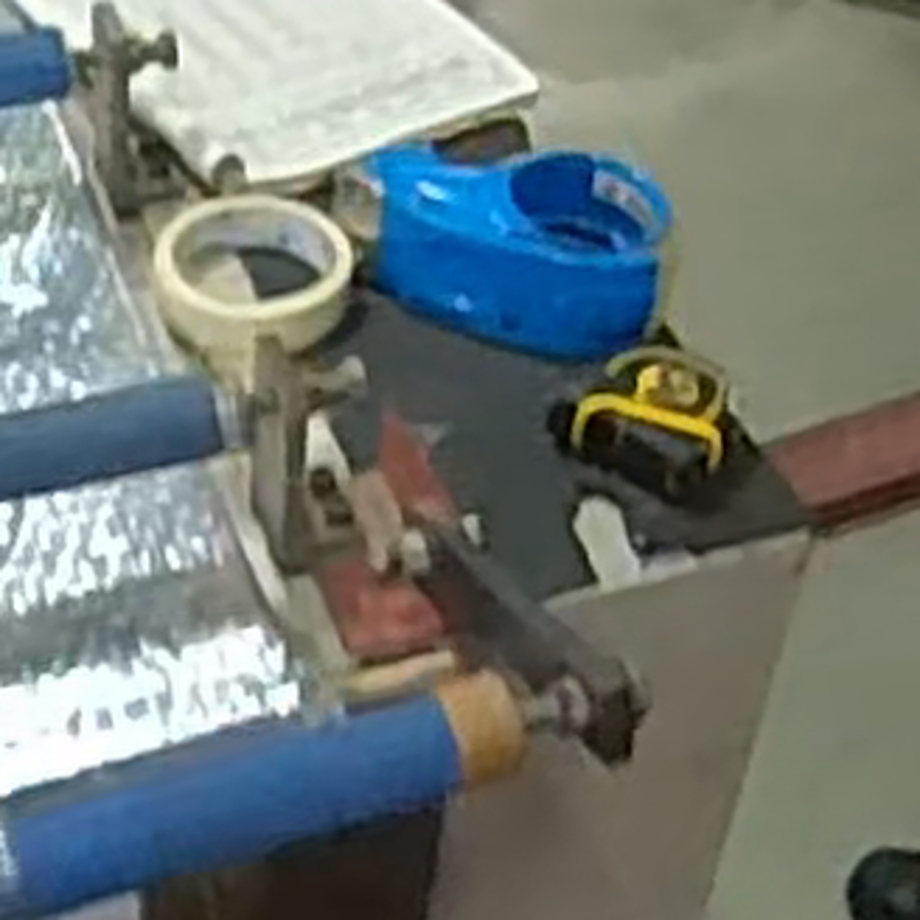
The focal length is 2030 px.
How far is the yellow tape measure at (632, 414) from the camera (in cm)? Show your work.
Opposite edges: (561, 399), (721, 471)
Physical size ≈ 7.9 cm
Apparent size = √((721 - 561)² + (471 - 399)²) = 175 px
Depth = focal length × physical size / apparent size = 2030 × 7.9 / 175 = 91.6 cm
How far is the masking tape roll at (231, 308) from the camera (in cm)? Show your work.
Opposite edges: (150, 278), (353, 278)
Physical size ≈ 10.0 cm
Apparent size = 353 - 150 = 203 px
Depth = focal length × physical size / apparent size = 2030 × 10.0 / 203 = 100.0 cm
